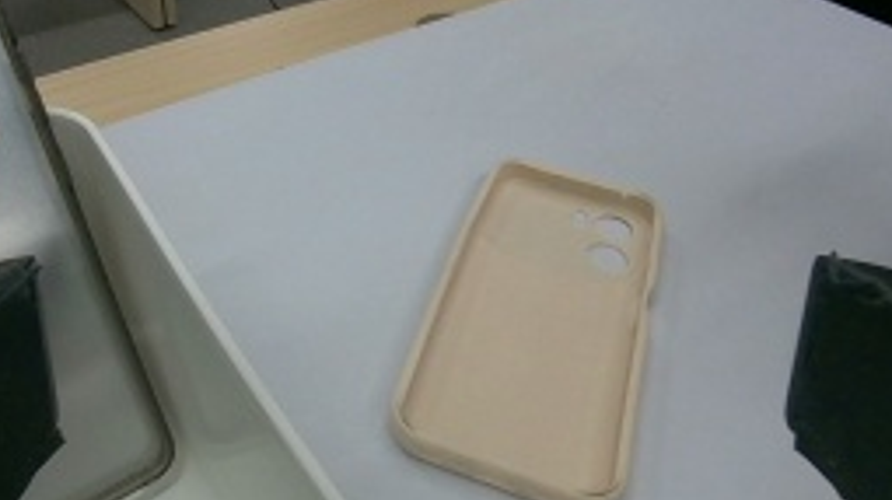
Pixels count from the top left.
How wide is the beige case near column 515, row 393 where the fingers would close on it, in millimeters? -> 83 mm
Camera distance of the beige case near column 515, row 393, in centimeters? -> 28.1 cm
